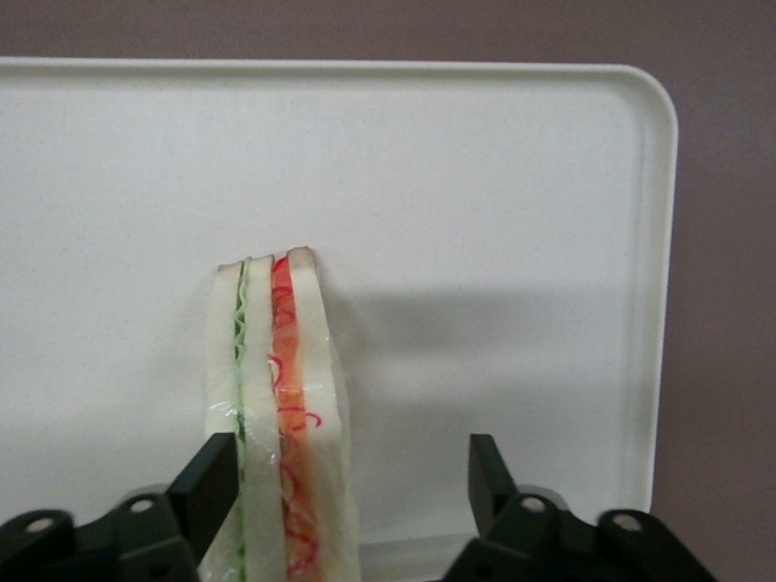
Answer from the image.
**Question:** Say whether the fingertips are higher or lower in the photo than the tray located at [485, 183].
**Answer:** lower

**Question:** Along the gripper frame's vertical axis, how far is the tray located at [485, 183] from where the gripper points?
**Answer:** up by 9.6 cm

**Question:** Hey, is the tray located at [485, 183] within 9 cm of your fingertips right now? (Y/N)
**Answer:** N

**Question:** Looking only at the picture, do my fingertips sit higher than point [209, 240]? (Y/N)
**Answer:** N

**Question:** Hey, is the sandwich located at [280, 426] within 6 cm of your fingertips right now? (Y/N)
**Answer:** Y

